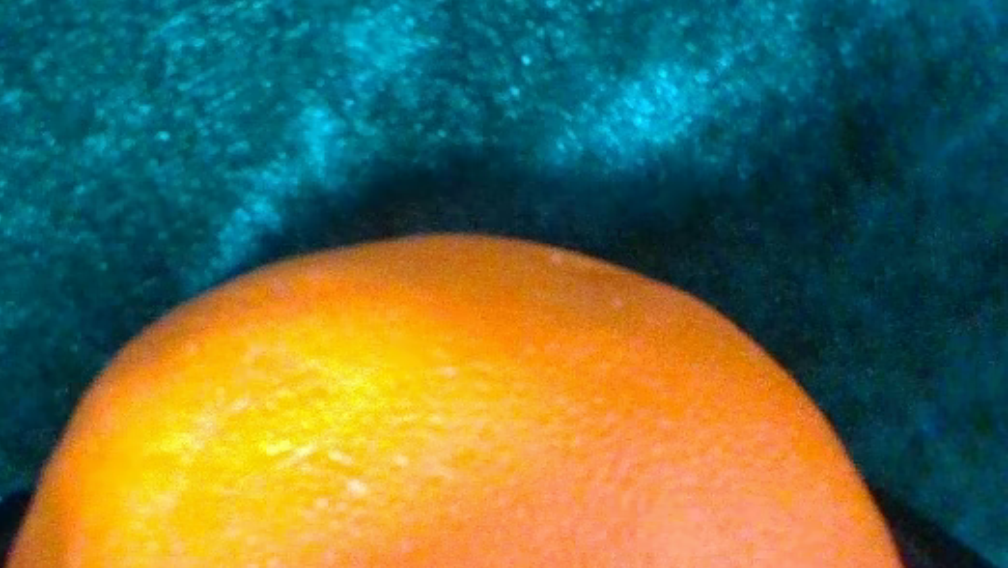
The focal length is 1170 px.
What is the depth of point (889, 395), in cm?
12.8
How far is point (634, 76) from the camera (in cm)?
11.1
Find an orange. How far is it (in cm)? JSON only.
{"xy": [448, 485], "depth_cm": 7.8}
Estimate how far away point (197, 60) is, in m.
0.11
